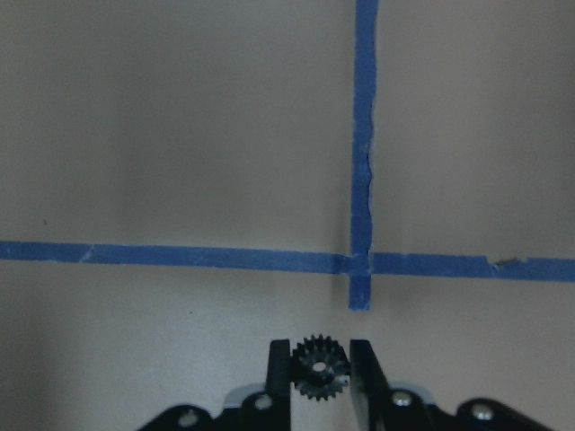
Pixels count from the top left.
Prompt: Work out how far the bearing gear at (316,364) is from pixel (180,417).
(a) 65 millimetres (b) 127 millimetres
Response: (a)

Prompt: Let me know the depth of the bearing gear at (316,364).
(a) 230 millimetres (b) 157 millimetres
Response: (b)

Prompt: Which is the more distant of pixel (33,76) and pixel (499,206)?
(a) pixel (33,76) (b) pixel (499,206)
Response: (a)

